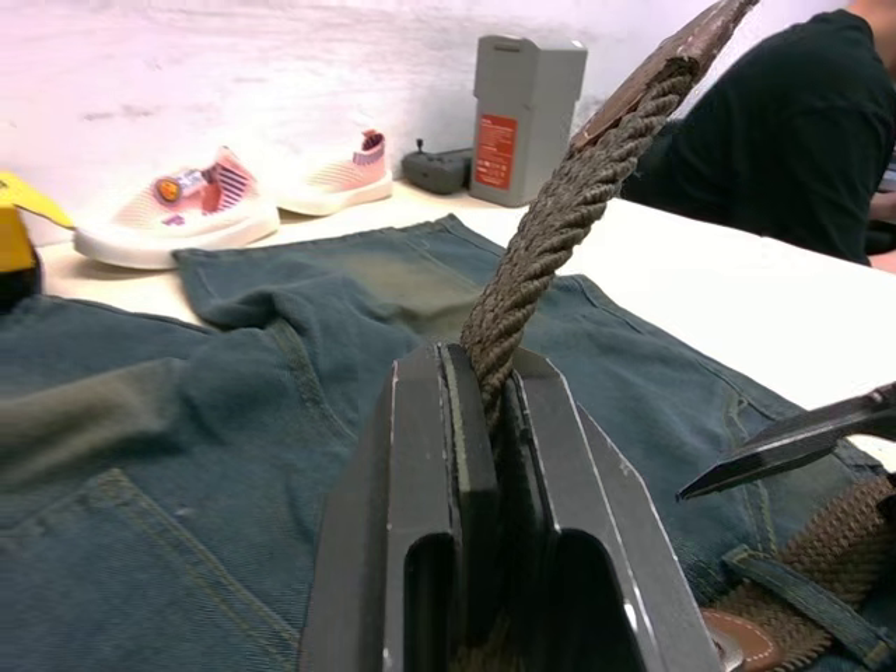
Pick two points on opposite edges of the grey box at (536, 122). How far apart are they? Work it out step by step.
Real size ≈ 11.8 cm
Edge pixels: (477, 119), (570, 125)
Apparent size = √((570 − 477)² + (125 − 119)²) = 93 px
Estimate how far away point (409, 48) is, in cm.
67.3
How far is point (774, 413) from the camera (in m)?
0.319
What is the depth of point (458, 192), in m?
0.706
